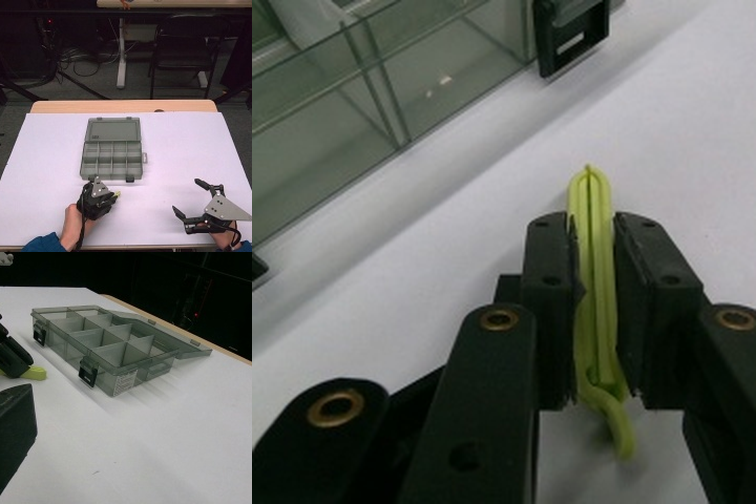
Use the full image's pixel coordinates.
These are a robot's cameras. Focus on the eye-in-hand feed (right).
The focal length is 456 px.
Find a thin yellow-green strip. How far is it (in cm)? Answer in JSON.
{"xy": [597, 276], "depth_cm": 9.5}
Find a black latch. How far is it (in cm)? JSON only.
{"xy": [570, 36], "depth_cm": 13.4}
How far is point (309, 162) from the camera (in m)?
0.11
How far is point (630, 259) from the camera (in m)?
0.08
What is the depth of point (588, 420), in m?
0.09
